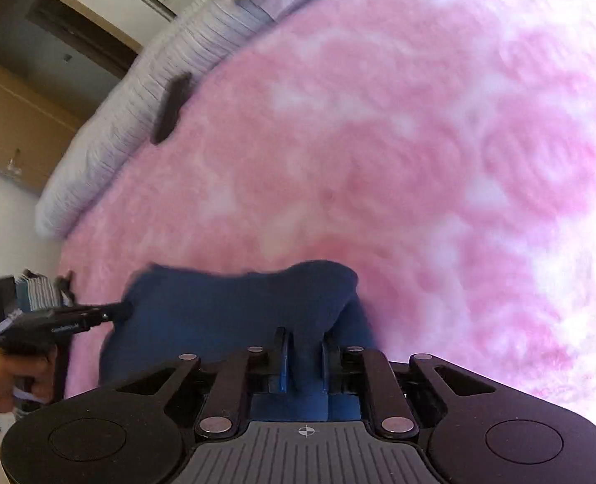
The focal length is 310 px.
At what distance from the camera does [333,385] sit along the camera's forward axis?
90 mm

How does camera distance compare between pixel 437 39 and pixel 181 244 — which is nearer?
pixel 437 39

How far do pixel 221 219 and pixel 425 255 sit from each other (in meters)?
0.214

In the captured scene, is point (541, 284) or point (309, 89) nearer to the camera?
point (541, 284)

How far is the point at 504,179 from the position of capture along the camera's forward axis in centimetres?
15.1

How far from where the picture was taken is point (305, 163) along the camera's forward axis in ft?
0.873

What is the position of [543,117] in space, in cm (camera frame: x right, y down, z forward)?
(16.3, -8.7, 14.5)

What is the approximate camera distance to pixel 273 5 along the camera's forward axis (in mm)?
482

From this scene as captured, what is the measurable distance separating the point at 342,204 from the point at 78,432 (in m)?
0.205

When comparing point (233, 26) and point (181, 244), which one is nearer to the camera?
point (181, 244)

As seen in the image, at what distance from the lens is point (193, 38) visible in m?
0.535

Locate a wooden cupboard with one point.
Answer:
(8, 111)

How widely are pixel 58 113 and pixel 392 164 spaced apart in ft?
7.927

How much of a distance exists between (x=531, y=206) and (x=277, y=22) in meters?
0.589

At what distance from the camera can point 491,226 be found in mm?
147

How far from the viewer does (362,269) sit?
0.611 ft

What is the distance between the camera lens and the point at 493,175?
0.514 feet

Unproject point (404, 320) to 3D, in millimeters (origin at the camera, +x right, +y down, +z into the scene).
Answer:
(58, 42, 156)
